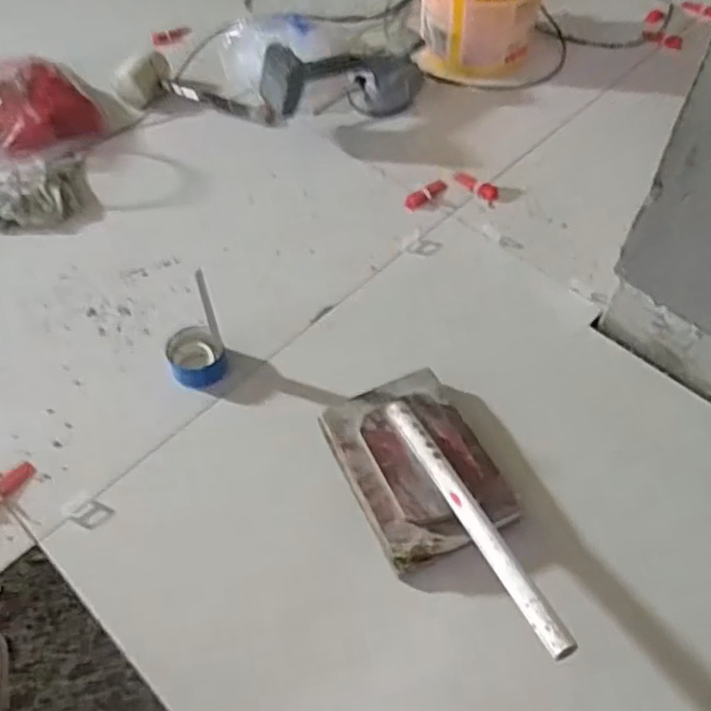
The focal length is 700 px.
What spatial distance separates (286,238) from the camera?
1.10 meters

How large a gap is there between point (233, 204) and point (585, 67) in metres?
0.74

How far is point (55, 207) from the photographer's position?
1137 mm

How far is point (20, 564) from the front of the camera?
810 millimetres

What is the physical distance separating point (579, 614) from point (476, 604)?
0.11 m

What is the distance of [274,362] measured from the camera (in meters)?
0.96

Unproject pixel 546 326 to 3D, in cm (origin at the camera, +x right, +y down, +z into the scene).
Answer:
(25.9, -4.0, 94.6)

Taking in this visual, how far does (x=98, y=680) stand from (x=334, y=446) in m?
0.35

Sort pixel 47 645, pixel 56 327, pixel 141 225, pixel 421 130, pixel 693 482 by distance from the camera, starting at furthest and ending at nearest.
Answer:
pixel 421 130 > pixel 141 225 > pixel 56 327 > pixel 693 482 > pixel 47 645

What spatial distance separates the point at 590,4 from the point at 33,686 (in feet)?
5.04

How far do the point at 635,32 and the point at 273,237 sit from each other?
0.87 m

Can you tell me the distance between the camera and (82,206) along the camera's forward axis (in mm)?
1154

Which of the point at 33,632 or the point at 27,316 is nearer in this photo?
the point at 33,632

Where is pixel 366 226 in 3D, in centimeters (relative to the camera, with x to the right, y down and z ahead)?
(1.8, -20.3, 109.8)

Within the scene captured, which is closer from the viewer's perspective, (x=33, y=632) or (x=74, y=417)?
(x=33, y=632)

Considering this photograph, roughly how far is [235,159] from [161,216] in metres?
0.17

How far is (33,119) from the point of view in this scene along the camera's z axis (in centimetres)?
121.7

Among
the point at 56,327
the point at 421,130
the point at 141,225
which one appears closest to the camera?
the point at 56,327

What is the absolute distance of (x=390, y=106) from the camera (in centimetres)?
126.4

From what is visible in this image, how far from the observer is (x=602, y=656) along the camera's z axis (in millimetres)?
757

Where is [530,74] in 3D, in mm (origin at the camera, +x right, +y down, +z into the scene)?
(332, -535, 1324)

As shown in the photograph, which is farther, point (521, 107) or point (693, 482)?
point (521, 107)

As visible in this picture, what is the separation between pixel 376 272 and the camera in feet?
3.47
